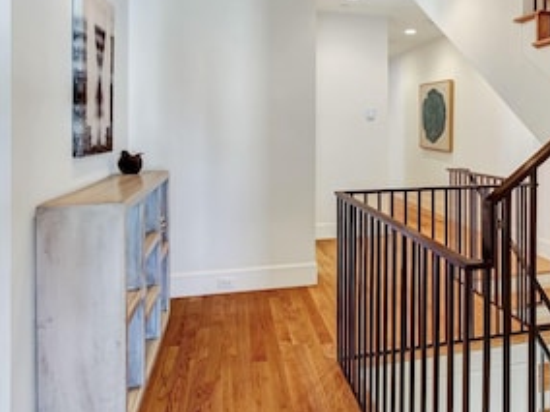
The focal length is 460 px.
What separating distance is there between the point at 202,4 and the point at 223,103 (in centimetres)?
82

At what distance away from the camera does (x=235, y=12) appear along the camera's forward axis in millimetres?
3631

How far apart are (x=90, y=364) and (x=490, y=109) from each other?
4.62 m

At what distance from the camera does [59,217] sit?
2011 millimetres

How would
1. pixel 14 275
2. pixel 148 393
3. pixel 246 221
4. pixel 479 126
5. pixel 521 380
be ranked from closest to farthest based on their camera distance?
pixel 14 275 → pixel 148 393 → pixel 521 380 → pixel 246 221 → pixel 479 126

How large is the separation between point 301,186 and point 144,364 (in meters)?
1.82

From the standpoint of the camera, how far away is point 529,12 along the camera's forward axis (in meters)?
2.59

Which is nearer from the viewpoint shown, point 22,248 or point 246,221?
point 22,248

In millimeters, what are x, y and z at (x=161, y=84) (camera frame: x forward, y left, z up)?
(3718, 861, 1005)

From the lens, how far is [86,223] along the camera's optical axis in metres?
2.03

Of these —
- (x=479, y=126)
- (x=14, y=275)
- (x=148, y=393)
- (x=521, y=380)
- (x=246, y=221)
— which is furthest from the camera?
(x=479, y=126)

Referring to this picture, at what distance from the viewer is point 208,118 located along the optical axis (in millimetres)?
3791

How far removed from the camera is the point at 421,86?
6.86 m

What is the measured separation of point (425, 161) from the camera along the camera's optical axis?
6.84 m

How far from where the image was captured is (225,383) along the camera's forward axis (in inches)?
106

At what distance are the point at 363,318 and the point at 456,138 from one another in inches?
162

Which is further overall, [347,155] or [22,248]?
[347,155]

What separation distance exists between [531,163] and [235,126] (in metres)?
2.81

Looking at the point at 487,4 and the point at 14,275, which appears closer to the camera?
the point at 14,275

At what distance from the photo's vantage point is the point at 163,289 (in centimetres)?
344

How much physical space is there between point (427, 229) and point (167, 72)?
3523 mm

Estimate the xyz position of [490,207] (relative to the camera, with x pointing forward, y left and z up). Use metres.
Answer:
(1.26, -0.64, 0.00)

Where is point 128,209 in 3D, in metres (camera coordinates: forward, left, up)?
(2.20, 0.61, 0.01)
